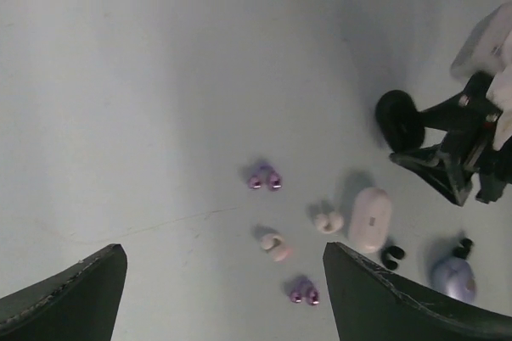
What depth would a depth sensor at the camera report for the black earbud at (393,252) in m?
0.393 meters
How far across, left or right, is the black earbud at (393,252) from the jaws in m?
right 0.181 meters
